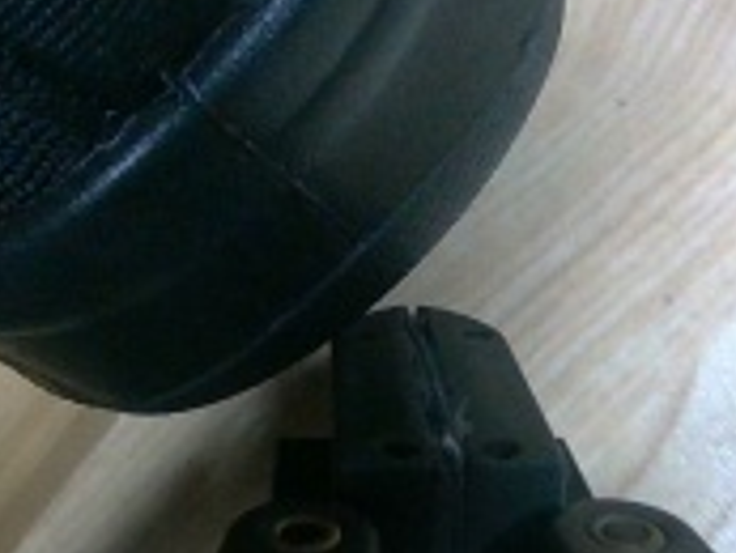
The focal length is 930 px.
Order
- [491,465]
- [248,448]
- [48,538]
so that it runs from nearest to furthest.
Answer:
1. [491,465]
2. [248,448]
3. [48,538]

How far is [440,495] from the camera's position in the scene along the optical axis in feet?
0.246

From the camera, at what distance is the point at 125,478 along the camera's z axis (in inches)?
4.82

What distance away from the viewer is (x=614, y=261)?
11.1 cm

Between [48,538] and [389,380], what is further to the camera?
[48,538]

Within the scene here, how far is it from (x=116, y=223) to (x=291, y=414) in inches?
1.16

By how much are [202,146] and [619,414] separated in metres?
0.057

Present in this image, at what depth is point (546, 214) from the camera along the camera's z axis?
114 mm

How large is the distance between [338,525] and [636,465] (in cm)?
4.8

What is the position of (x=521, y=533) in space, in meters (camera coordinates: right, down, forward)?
(0.013, 0.022, 0.076)

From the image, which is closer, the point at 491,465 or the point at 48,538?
the point at 491,465

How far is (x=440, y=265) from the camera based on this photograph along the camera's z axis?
11.6 cm

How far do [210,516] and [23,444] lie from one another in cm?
3.2

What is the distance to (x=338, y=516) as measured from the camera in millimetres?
72

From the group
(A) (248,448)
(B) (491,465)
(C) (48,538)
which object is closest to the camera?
(B) (491,465)

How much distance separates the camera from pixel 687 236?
0.109 m

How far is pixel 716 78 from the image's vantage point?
111mm

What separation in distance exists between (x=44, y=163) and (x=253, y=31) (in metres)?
0.021

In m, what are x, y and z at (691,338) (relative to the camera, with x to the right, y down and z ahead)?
(0.037, 0.007, 0.107)

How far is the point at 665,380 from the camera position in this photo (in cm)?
10.7

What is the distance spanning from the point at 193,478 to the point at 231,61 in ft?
0.202

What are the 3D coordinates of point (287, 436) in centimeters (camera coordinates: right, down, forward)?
(-0.9, 1.8, 10.0)

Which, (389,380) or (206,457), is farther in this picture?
(206,457)
